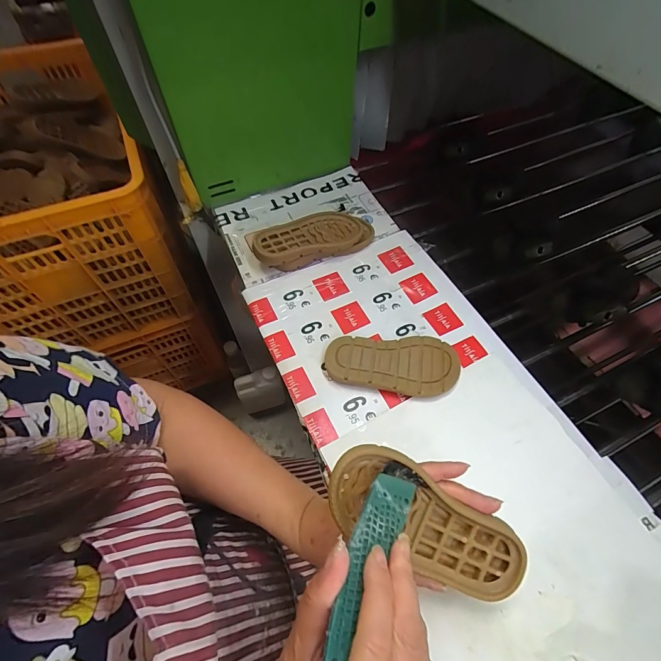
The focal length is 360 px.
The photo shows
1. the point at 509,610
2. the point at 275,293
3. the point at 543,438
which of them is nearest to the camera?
the point at 509,610

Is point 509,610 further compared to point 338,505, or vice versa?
point 509,610

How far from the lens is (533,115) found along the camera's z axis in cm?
82.8

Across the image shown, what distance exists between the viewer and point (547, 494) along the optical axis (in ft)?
1.154

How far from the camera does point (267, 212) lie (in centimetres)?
56.8

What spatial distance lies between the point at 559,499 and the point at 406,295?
0.909 ft

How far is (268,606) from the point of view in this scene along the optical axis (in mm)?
323

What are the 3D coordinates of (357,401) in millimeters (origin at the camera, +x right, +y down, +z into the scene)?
(30, 80, 401)

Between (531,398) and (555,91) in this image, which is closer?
(531,398)

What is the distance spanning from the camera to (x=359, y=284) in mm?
494

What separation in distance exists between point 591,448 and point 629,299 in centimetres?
30.4

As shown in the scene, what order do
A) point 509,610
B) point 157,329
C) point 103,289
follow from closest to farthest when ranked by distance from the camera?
point 509,610 < point 103,289 < point 157,329

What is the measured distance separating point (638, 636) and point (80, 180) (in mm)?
1134

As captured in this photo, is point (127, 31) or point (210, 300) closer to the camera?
point (127, 31)

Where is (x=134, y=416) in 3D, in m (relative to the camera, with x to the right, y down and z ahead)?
(-0.166, 0.073, 0.304)

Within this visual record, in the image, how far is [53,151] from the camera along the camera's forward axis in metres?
0.847

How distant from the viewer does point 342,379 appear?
1.317 feet

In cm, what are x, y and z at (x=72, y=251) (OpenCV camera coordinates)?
(-47.7, -14.6, 66.3)

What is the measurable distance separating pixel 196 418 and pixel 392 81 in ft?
1.816

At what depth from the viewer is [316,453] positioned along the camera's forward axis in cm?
37.5

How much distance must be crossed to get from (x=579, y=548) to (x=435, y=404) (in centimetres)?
17.7

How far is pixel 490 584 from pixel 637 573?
0.175m

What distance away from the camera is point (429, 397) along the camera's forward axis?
0.396 meters
